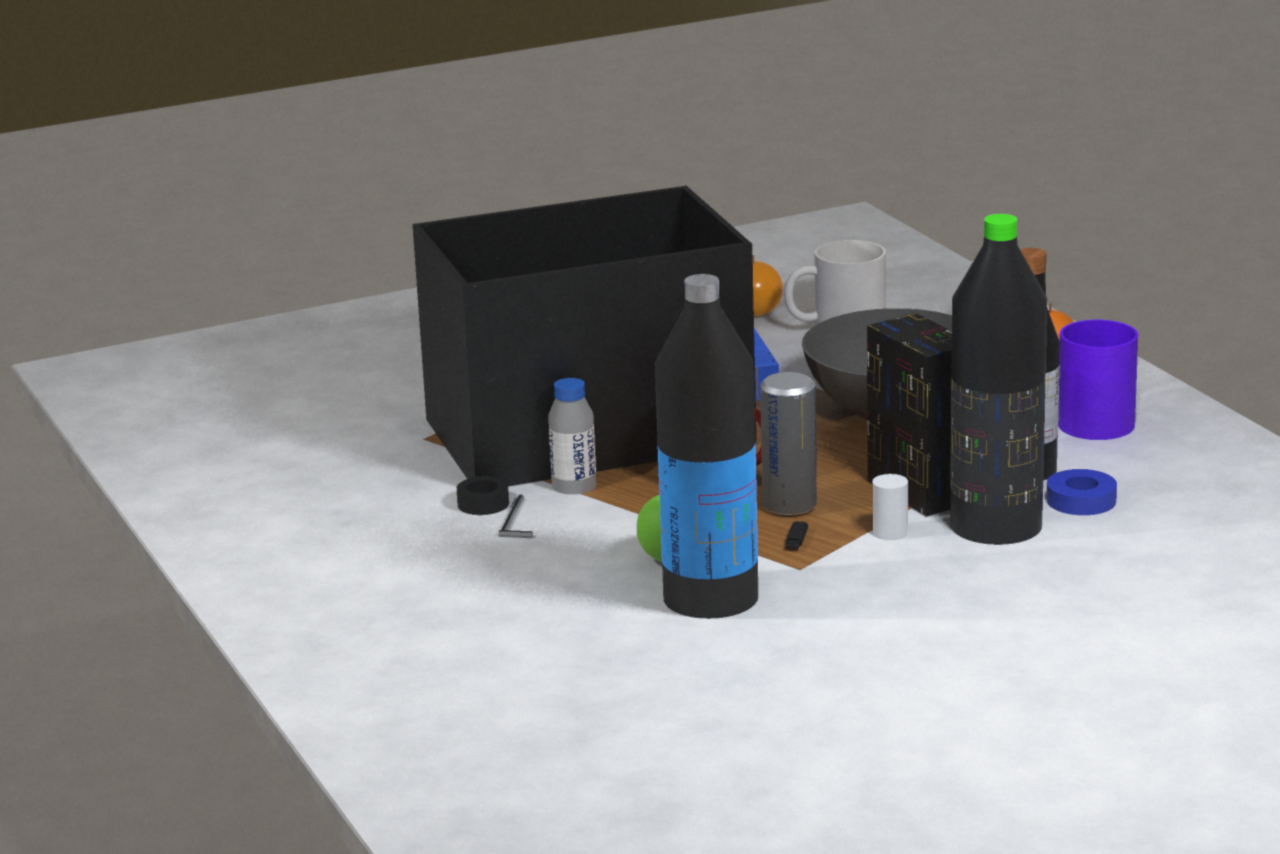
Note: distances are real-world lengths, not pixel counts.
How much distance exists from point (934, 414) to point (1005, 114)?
436.5cm

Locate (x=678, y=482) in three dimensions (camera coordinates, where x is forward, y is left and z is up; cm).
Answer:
(256.1, -3.4, -4.9)

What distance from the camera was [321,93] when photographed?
738.0 centimetres

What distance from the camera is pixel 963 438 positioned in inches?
106.29

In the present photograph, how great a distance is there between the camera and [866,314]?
3.098 m

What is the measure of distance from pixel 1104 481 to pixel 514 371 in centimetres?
58.9

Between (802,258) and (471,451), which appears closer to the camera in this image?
(471,451)

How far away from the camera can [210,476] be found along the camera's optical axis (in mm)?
2937

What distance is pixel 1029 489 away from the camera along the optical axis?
2.711 metres

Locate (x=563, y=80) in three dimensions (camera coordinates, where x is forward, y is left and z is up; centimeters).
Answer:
(741.0, 19.7, 89.4)

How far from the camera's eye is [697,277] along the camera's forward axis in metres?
2.529

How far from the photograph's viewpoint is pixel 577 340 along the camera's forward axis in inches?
112.27

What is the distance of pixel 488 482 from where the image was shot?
2.858 m

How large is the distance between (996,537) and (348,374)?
82.0 centimetres

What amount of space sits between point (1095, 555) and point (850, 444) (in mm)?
348

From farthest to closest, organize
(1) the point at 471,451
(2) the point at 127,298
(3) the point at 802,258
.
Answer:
(2) the point at 127,298
(3) the point at 802,258
(1) the point at 471,451

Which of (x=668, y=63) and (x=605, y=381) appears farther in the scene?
(x=668, y=63)
